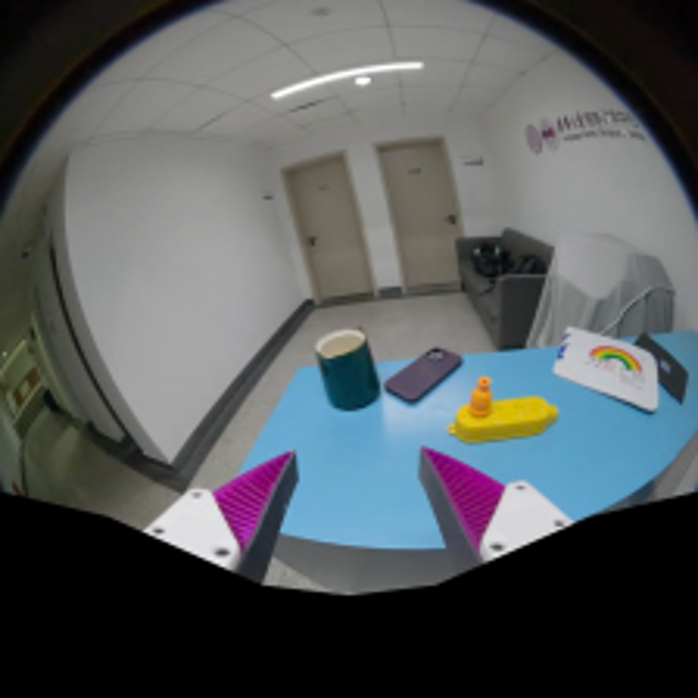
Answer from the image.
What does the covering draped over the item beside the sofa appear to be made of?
It appears to be made of thin, translucent plastic sheeting.
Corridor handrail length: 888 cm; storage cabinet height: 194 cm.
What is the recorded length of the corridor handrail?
The recorded length of the corridor handrail is 888 cm.
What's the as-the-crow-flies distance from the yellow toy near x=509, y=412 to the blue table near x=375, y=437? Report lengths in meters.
0.21 meters.
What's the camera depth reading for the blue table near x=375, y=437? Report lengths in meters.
0.41 meters.
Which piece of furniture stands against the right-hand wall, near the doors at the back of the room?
A grey sofa.
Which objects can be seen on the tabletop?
The tabletop holds a dark green cup, a phone, a yellow object with an orange top, a white item with a rainbow design and a dark flat item.
